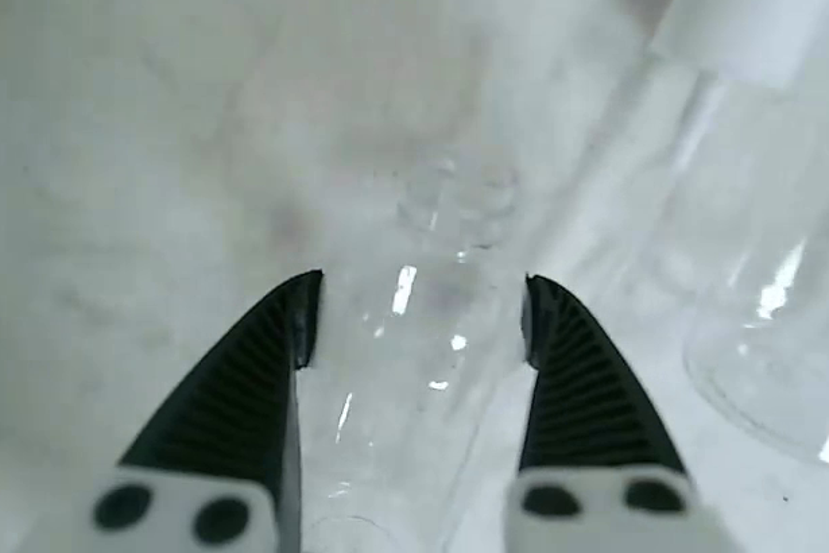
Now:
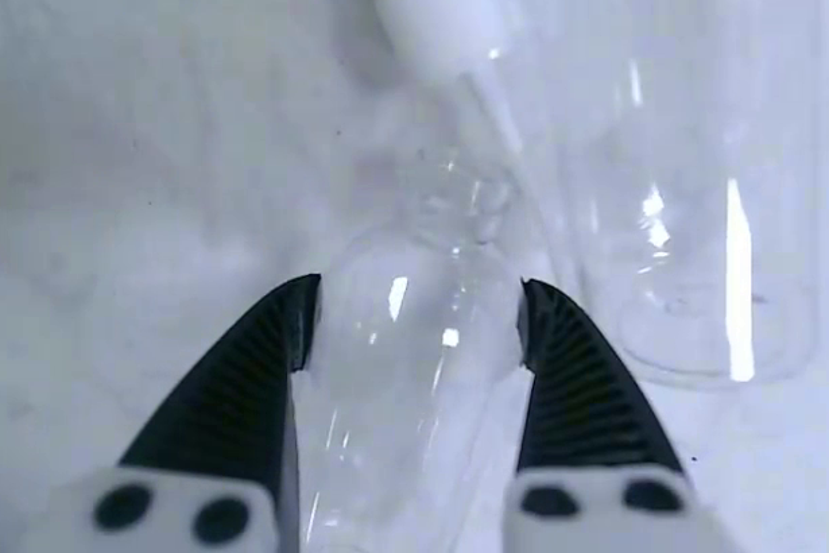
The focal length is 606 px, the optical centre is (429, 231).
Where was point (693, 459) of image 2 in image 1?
[790, 506]
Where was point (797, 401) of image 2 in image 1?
out of view
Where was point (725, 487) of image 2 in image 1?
[805, 534]
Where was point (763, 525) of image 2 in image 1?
out of view
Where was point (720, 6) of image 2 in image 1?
out of view
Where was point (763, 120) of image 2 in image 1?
out of view
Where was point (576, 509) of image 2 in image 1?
on the gripper
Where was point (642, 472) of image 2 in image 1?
on the gripper
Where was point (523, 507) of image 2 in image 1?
on the gripper
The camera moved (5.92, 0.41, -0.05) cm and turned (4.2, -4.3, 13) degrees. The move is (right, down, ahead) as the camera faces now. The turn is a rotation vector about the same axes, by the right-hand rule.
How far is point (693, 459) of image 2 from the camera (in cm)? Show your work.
Same point in image 1: (790, 506)
Lens distortion: small
Corrected for the turn = (790, 506) rotated by (-4.2, 4.3, -13) degrees = (932, 475)
Disparity in x = 932 - 693 = 239 px
Pixels from centre = 932 - 429 = 503 px
Depth = (focal length · move right - pixels from centre · move ahead) / disparity = (606 · 5.92 - 503 · (-0.05)) / 239 = (3587.52 - (-25.15)) / 239 = 3612.67 / 239 = 15.1 cm
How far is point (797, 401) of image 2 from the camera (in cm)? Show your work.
Same point in image 1: out of view, so can't triangulate
Depth ≈ 14.5 cm
